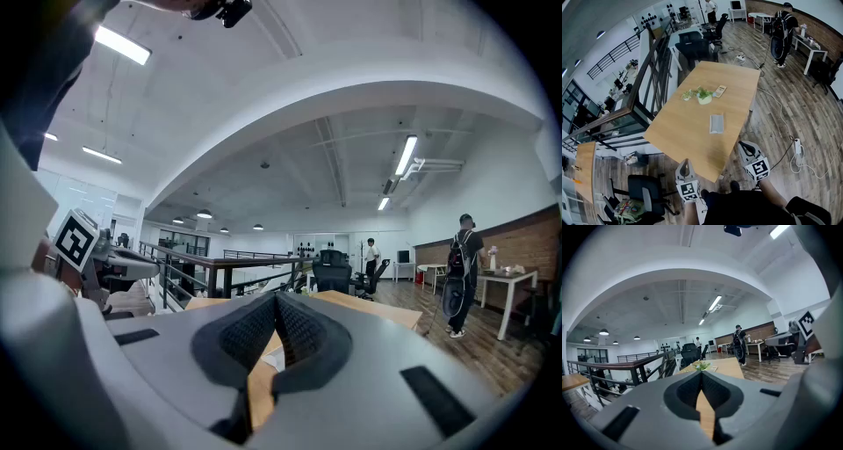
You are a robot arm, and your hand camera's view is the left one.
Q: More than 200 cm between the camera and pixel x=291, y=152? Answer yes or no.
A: yes
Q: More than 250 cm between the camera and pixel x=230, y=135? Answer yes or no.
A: no
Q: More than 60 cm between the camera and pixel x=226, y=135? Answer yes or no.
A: yes
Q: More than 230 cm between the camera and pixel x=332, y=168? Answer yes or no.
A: yes
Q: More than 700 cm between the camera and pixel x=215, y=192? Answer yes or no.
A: no
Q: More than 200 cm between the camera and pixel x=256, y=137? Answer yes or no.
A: no
